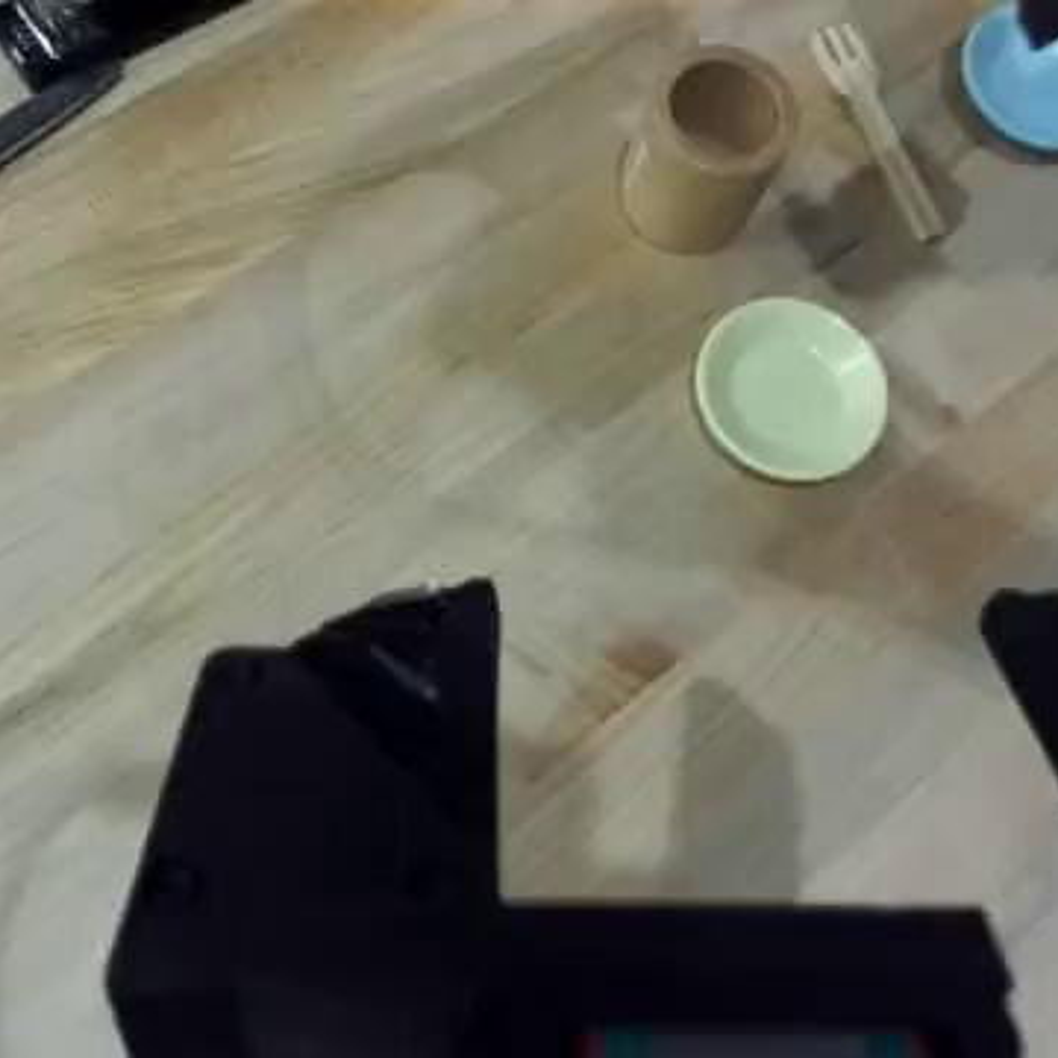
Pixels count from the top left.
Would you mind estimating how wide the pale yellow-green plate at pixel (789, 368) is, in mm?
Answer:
I'd estimate 79 mm.
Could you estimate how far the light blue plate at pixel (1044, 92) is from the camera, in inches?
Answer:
Approximately 19.4 in.
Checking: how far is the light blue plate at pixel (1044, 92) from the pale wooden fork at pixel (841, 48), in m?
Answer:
Around 0.097 m.
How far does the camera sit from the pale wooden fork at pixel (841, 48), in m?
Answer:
The pale wooden fork at pixel (841, 48) sits about 0.487 m away.
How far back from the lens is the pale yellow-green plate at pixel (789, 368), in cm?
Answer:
43.9 cm or so.
